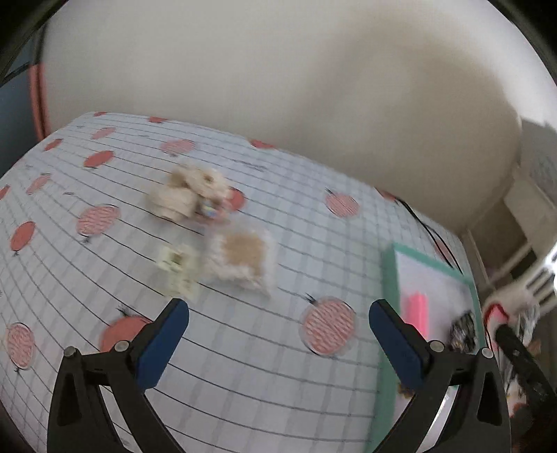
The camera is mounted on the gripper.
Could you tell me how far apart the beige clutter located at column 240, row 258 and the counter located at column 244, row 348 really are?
8.5 cm
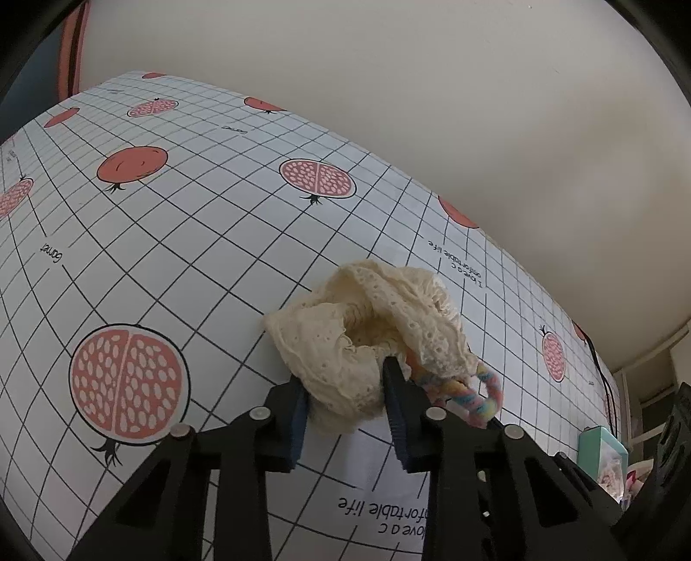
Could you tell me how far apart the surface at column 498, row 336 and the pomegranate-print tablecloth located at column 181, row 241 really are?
25.4 cm
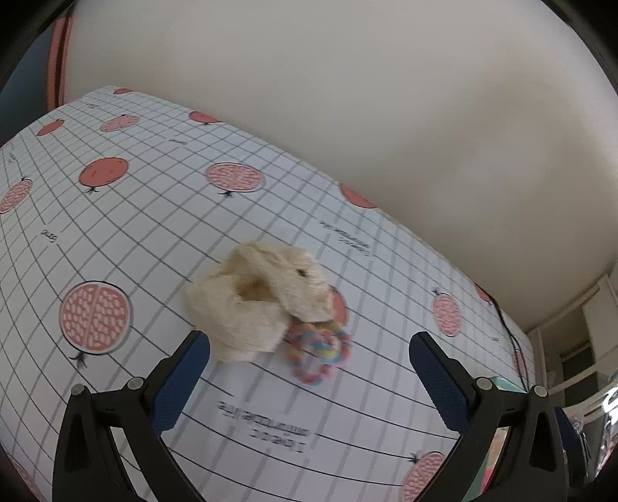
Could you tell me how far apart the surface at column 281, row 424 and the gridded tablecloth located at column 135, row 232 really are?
20.0 cm
